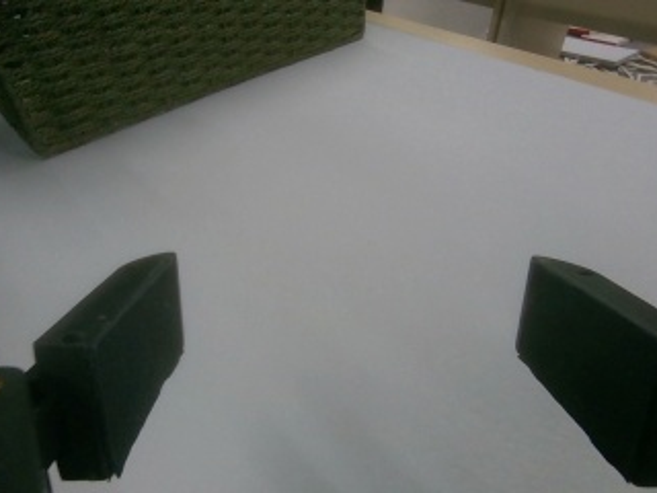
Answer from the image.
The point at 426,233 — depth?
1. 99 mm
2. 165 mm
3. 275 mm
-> 3
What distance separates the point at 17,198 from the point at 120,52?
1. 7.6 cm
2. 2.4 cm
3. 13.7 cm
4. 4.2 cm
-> 3
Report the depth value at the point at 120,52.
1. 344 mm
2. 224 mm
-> 1
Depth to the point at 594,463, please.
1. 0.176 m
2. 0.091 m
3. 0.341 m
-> 1
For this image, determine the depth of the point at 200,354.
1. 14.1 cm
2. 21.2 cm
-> 2
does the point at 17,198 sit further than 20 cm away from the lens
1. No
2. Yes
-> 2
